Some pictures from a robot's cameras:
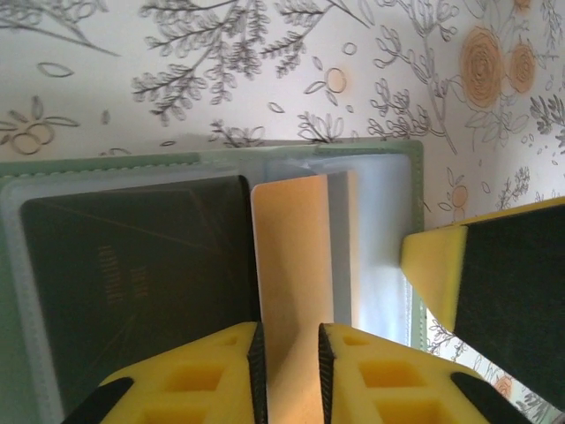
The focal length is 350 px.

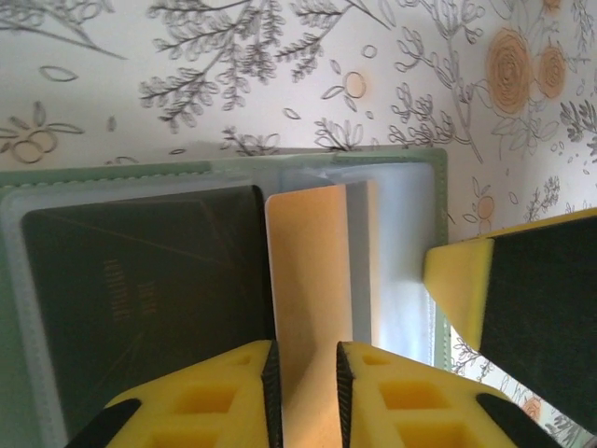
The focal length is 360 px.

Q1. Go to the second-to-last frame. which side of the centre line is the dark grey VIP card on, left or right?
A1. left

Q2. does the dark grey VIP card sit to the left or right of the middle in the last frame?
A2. left

